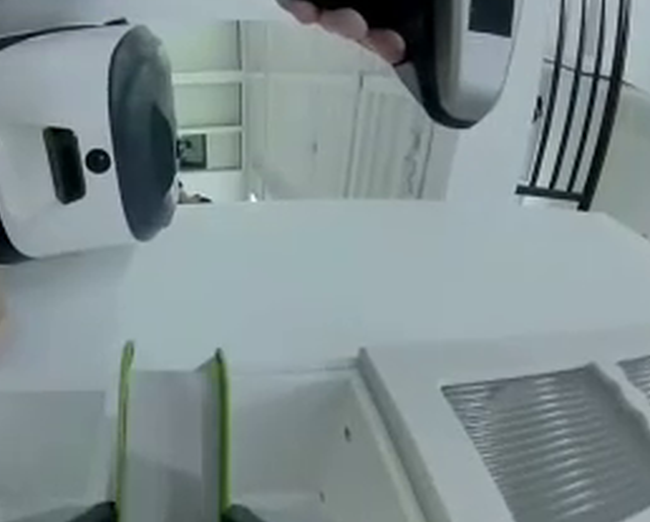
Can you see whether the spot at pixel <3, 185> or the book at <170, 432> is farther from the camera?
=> spot at pixel <3, 185>
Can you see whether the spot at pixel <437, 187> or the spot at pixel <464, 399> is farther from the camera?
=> spot at pixel <437, 187>
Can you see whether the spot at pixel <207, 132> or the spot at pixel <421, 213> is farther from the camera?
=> spot at pixel <207, 132>
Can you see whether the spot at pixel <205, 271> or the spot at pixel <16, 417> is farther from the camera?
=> spot at pixel <205, 271>
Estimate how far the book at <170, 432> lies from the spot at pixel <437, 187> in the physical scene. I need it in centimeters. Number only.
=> 220.8
